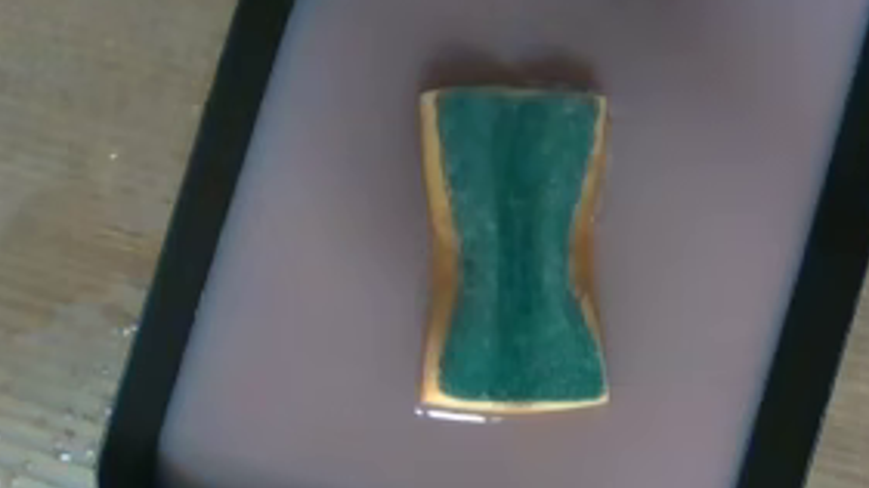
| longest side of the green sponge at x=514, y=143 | 0.091 m. |
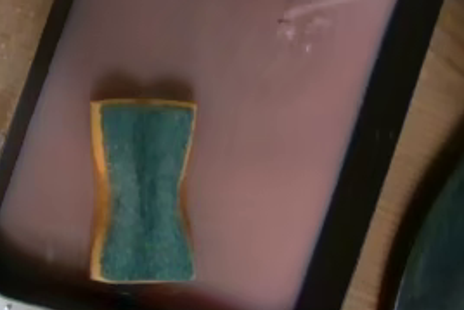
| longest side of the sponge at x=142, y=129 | 0.090 m. |
